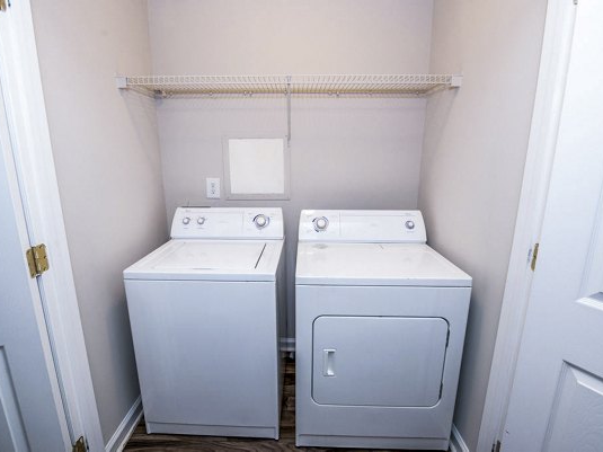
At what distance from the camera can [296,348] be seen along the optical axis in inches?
52.7

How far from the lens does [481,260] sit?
1.31m

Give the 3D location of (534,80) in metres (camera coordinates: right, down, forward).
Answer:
(0.79, -0.49, 1.01)

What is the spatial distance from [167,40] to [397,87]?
4.91 feet

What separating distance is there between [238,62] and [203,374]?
6.03ft

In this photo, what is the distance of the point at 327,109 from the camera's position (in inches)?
75.0

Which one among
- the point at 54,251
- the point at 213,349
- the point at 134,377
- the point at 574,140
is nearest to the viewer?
the point at 574,140

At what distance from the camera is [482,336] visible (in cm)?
130

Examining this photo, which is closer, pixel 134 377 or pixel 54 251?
pixel 54 251

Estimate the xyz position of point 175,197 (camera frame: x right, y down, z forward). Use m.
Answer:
(-0.91, -0.20, 2.01)

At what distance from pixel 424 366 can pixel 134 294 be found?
1370mm

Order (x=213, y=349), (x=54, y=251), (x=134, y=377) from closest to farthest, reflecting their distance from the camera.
(x=54, y=251) → (x=213, y=349) → (x=134, y=377)

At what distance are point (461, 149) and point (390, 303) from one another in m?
0.86

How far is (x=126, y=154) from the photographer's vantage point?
5.02ft

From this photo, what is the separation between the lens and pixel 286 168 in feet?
6.48

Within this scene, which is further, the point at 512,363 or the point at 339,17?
the point at 339,17

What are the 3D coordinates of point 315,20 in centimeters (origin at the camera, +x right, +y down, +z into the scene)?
(8, -128, 178)

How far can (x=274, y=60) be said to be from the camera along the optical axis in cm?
182

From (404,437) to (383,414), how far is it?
192 mm

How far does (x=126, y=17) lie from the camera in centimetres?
153

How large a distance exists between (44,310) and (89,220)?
41 cm

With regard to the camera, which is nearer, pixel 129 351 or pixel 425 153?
pixel 129 351

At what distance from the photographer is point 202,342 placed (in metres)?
1.33
